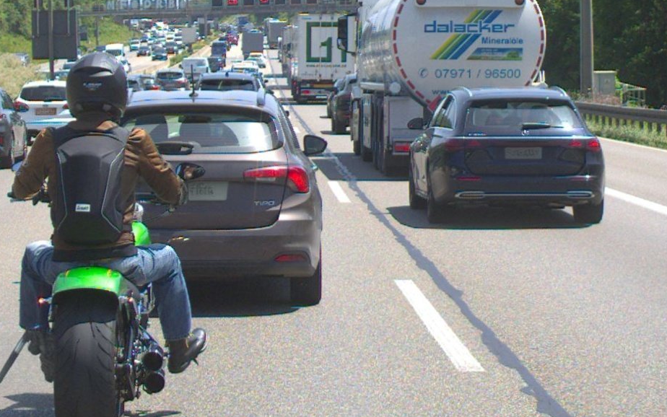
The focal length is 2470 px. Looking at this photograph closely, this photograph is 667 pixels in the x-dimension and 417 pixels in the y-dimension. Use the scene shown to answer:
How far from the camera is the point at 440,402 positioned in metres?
12.0

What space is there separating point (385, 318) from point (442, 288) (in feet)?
8.09

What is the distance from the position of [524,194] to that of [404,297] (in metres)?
7.89

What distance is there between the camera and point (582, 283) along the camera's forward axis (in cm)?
1914

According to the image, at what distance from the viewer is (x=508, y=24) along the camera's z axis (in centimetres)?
3755

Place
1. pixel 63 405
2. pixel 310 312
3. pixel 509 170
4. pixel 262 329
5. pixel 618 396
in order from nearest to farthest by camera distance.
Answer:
pixel 63 405 < pixel 618 396 < pixel 262 329 < pixel 310 312 < pixel 509 170

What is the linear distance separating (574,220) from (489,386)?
1477 centimetres

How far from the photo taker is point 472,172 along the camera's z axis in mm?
25496

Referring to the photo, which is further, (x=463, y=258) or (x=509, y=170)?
(x=509, y=170)

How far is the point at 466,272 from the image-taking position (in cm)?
2017

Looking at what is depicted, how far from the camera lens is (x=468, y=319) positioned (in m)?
16.3

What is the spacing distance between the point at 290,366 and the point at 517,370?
127cm

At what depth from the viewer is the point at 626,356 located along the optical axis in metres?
14.2

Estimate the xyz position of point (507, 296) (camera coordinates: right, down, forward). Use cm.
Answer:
(126, 64, 1800)

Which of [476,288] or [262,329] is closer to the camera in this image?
[262,329]

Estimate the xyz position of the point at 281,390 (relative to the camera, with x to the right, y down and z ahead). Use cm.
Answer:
(-26, 92, 1265)

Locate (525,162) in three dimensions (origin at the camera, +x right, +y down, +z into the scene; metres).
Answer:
(1.98, -0.47, 25.54)

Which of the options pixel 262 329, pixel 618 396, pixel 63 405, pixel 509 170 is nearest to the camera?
pixel 63 405

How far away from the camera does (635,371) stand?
13.4m

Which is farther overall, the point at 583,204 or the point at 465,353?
the point at 583,204

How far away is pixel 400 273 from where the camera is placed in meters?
19.9

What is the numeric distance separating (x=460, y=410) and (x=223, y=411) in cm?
112

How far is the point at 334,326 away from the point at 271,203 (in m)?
0.93
